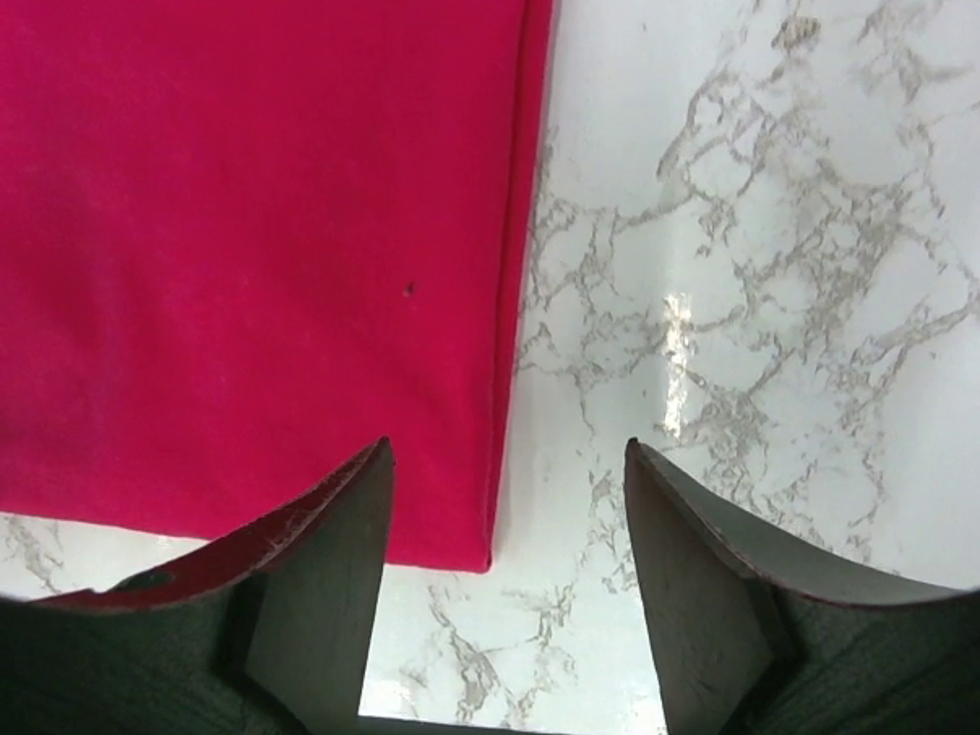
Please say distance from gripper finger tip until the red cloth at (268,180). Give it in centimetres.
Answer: Measured at the fingertips, my distance to the red cloth is 11.6 centimetres.
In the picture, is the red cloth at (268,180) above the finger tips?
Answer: Yes.
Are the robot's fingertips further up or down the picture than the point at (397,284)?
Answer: The robot's fingertips are further down in the picture.
